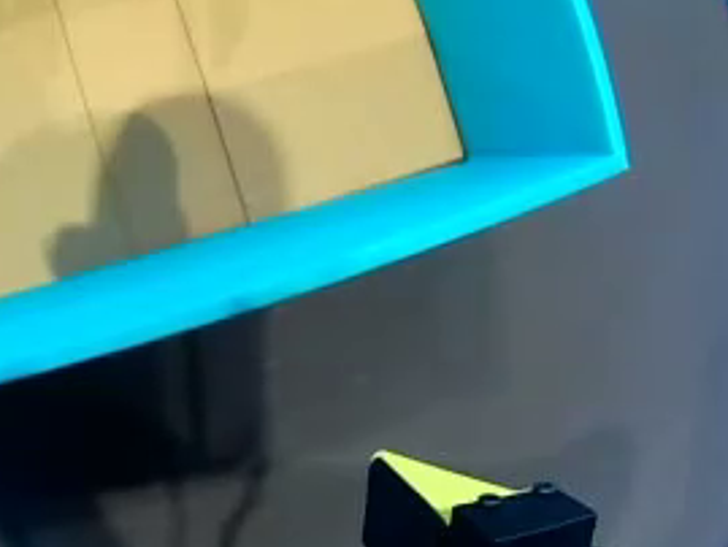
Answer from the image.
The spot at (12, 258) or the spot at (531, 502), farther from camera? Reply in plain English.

Of the spot at (12, 258) and the spot at (531, 502), the one sitting further away is the spot at (12, 258).

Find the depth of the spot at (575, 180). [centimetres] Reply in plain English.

From the lens, the spot at (575, 180) is about 22.8 cm away.

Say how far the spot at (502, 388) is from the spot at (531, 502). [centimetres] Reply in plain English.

The 3D distance between the spot at (502, 388) and the spot at (531, 502) comes to 32.7 cm.

